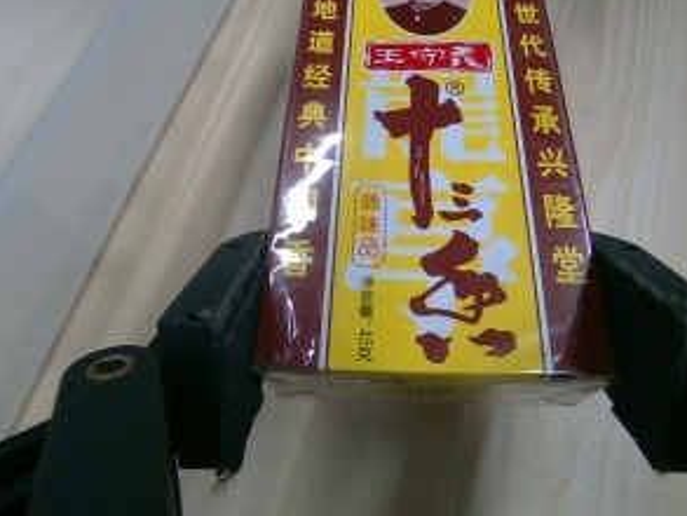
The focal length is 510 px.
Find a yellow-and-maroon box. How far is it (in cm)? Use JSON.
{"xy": [432, 299], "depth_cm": 7.9}
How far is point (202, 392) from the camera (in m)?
0.07
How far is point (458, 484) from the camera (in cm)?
12.3
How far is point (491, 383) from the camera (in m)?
0.08
